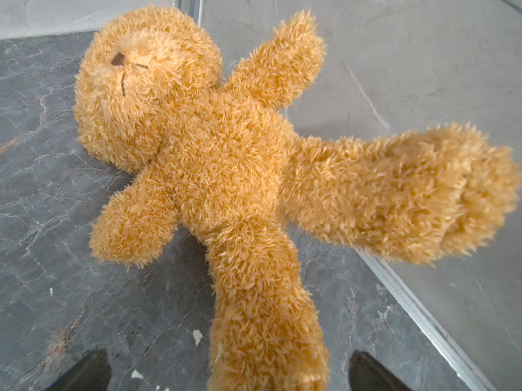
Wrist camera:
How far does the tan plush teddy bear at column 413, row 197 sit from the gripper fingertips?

112 mm

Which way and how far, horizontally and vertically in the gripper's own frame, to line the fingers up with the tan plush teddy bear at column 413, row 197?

right by 89 mm, then up by 42 mm

